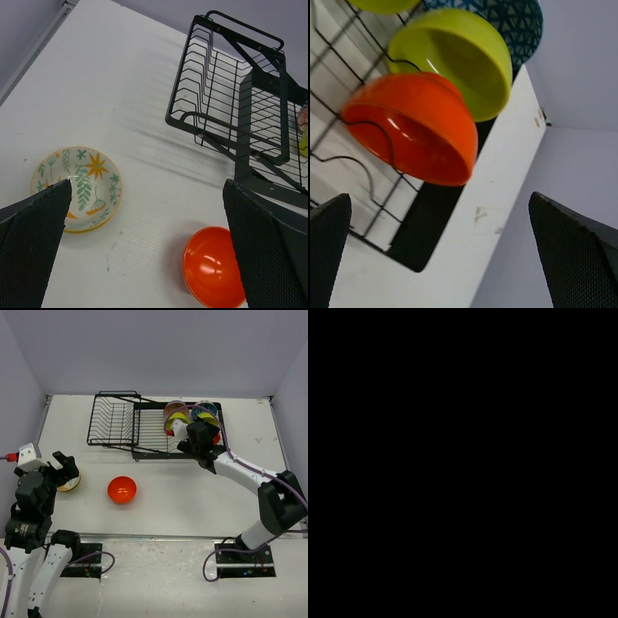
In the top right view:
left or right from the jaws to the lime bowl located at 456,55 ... Right.
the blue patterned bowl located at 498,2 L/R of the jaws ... Right.
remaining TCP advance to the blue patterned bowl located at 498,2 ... 23 cm.
